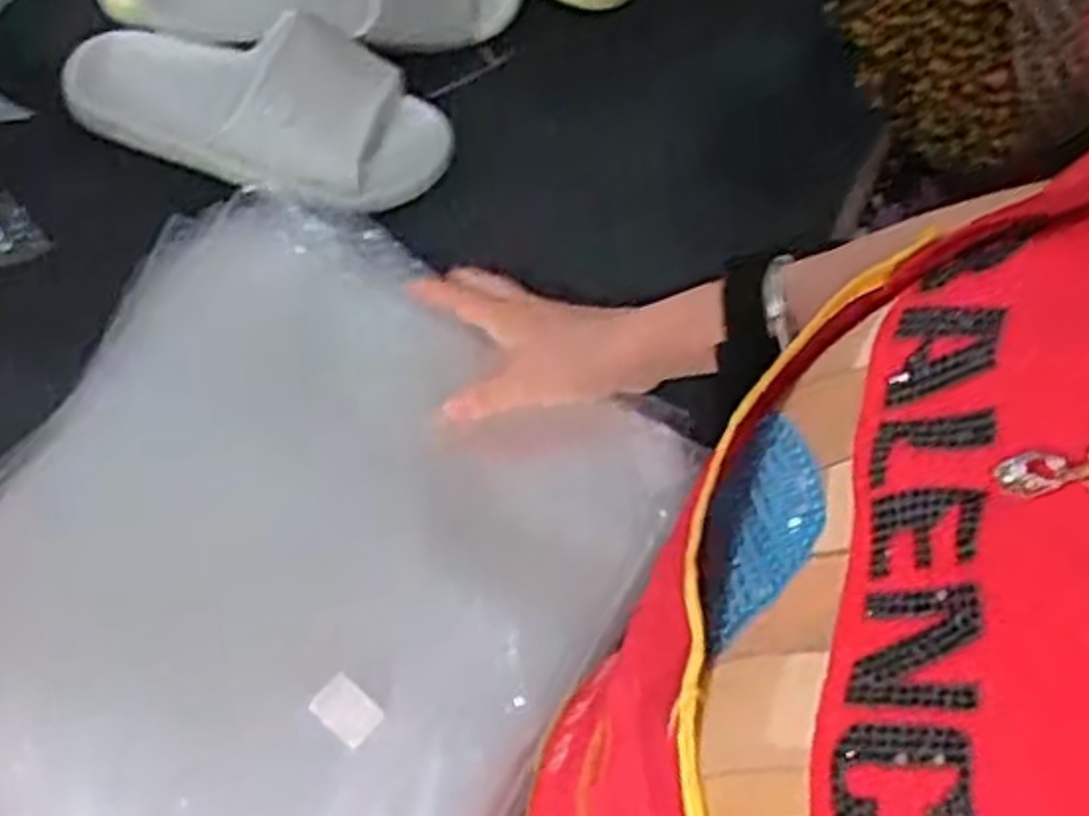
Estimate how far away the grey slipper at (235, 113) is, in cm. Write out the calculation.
Opposite edges: (67, 59), (454, 145)
True size across the line of sight ≈ 26.6 cm
Size in pixels = √((454 - 67)² + (145 - 59)²) = 396 px
Focal length ≈ 1110 px
Depth = focal length × true size / size in pixels = 1110 × 26.6 / 396 = 74.6 cm
